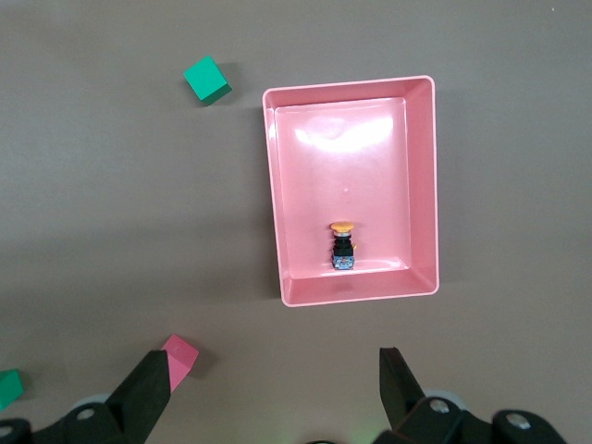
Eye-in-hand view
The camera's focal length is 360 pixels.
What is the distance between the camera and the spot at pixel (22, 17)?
561 millimeters
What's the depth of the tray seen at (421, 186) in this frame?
569 millimeters
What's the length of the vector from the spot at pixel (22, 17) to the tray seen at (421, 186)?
684 millimeters
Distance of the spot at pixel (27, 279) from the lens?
639 millimeters
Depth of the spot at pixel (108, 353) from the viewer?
667 millimeters
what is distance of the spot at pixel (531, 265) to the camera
642 millimeters
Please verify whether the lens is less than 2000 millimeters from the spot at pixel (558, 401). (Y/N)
Y
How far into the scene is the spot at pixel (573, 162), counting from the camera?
610 millimeters
